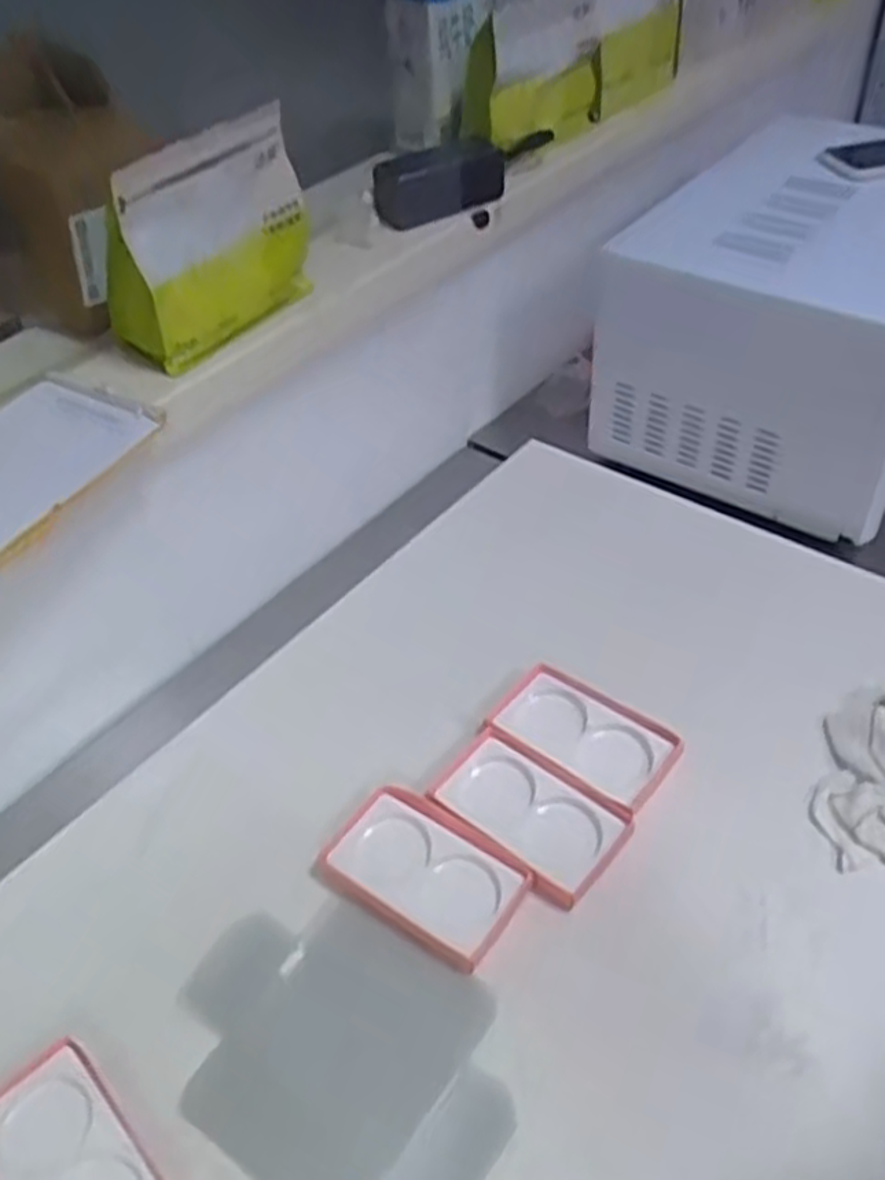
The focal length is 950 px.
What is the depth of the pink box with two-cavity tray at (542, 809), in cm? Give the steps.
Opposite edges: (457, 756), (601, 873)
Physical span ≈ 14.6 cm
Apparent span = √((601 − 457)² + (873 − 756)²) = 186 px
Depth = focal length × physical span ÷ apparent span = 950 × 14.6 ÷ 186 = 74.6 cm
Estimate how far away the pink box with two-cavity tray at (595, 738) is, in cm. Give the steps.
Opposite edges: (514, 686), (661, 782)
Physical span ≈ 14.6 cm
Apparent span = √((661 − 514)² + (782 − 686)²) = 176 px
Depth = focal length × physical span ÷ apparent span = 950 × 14.6 ÷ 176 = 78.8 cm
